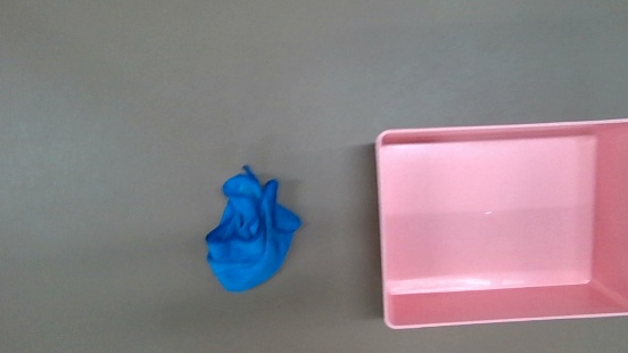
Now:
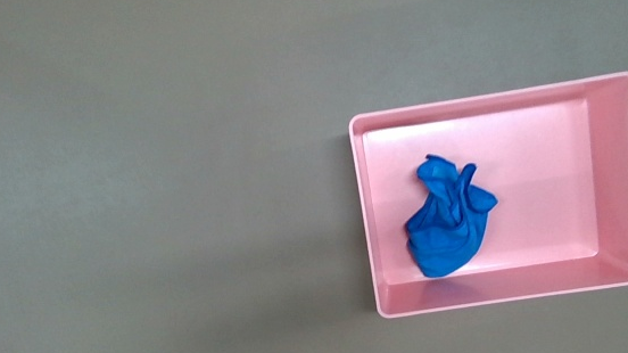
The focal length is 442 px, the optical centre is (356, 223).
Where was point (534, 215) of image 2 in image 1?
[535, 241]
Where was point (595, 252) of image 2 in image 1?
[587, 280]
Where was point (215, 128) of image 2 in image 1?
[236, 123]
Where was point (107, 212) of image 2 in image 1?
[113, 196]
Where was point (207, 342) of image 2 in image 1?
[204, 336]
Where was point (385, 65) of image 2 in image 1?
[412, 81]
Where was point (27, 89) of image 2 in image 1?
[40, 61]
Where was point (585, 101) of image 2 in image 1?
[595, 138]
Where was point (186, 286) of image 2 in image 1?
[187, 279]
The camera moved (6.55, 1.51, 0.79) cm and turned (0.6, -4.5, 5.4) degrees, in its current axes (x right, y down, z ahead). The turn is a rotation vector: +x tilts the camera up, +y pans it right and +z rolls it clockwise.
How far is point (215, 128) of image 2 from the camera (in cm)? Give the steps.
In image 1: (236, 123)
Lens distortion: small
Without the rotation = (236, 123) rotated by (-0.6, 4.5, -5.4) degrees = (264, 140)
Parallax in x = 264 − 215 = 49 px
Pixels from centre = 264 − 356 = -92 px
Depth = (focal length × move right − pixels from centre × move ahead) / parallax = (442 × 6.55 − (-92) × 0.79) / 49 = (2895.1 − (-72.68)) / 49 = 2967.78 / 49 = 60.6 cm
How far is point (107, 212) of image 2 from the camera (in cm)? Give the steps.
In image 1: (113, 196)
Lens distortion: small
Without the rotation = (113, 196) rotated by (-0.6, 4.5, -5.4) degrees = (155, 222)
Parallax in x = 155 − 107 = 48 px
Pixels from centre = 155 − 356 = -201 px
Depth = (focal length × move right − pixels from centre × move ahead) / parallax = (442 × 6.55 − (-201) × 0.79) / 48 = (2895.1 − (-158.79)) / 48 = 3053.89 / 48 = 63.6 cm
